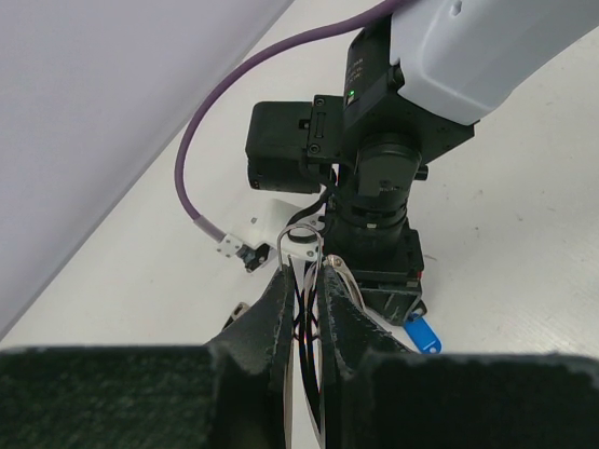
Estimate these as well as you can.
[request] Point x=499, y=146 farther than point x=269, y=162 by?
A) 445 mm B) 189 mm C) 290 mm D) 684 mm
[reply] B)
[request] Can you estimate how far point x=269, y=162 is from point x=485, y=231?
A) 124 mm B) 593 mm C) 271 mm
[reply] C)
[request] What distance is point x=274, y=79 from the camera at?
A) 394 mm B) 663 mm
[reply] B)
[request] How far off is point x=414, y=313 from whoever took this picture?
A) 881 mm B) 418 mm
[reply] B)
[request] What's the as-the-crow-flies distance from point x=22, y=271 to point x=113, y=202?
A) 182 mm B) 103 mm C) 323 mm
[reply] A)
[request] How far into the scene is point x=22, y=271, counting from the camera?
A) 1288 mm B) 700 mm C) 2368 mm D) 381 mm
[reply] B)
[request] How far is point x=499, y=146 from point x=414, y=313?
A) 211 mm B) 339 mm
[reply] A)
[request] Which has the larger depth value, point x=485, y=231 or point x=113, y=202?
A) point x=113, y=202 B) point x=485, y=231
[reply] A)
